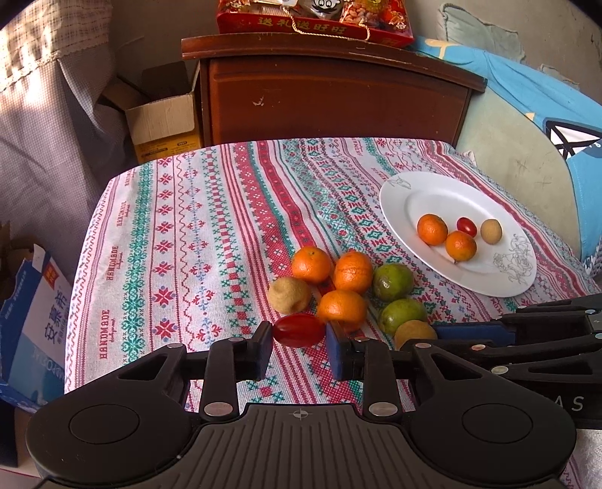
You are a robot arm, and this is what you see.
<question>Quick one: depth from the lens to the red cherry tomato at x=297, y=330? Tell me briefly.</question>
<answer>I'd say 15.0 centimetres.</answer>
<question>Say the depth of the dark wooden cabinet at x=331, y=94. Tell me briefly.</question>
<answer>33.8 centimetres from the camera.</answer>
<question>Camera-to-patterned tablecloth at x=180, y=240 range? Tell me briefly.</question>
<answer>23.5 centimetres or so.</answer>
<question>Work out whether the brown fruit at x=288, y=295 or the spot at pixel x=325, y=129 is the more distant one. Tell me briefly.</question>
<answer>The spot at pixel x=325, y=129, I'd say.</answer>
